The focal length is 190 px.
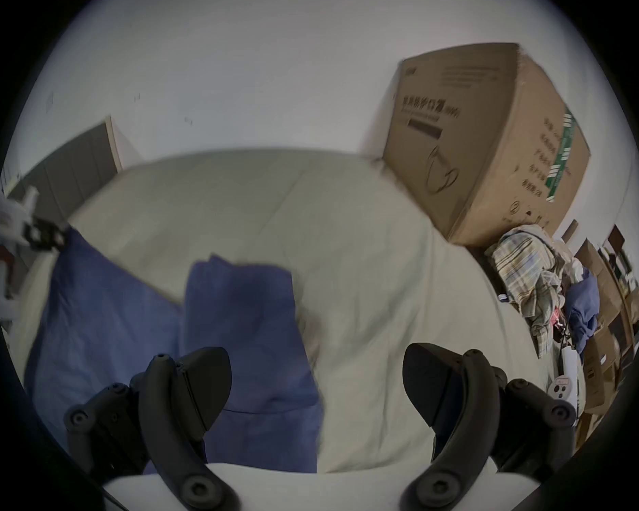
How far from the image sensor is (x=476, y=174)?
0.928ft

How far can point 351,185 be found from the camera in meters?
0.50

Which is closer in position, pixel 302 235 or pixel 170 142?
pixel 302 235

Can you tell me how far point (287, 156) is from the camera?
634 mm

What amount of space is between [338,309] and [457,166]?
0.41 meters

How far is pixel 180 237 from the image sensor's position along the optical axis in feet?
0.96

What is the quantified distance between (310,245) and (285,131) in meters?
0.68

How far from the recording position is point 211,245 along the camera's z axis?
28.8 cm

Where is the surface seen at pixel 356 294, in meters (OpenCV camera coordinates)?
(0.050, 0.053, 0.254)

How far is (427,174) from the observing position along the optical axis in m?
0.46

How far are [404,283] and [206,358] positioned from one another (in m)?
0.27

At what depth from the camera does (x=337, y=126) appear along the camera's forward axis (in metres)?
0.72

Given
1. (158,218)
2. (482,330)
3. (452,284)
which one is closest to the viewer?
(482,330)

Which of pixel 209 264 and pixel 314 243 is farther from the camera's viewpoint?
pixel 314 243

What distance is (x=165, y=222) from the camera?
32.1 centimetres

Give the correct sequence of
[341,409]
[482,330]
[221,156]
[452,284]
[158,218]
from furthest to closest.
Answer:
[221,156], [158,218], [452,284], [482,330], [341,409]

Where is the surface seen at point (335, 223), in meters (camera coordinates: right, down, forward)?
(0.031, -0.060, 0.363)

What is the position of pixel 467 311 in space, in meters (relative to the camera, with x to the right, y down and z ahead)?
(0.240, 0.091, 0.246)

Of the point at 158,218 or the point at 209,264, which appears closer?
the point at 209,264

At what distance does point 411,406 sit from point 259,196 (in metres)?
0.46

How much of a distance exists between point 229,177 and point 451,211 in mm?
578

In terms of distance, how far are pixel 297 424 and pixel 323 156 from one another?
75.4cm

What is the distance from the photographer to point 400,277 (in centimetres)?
28.3
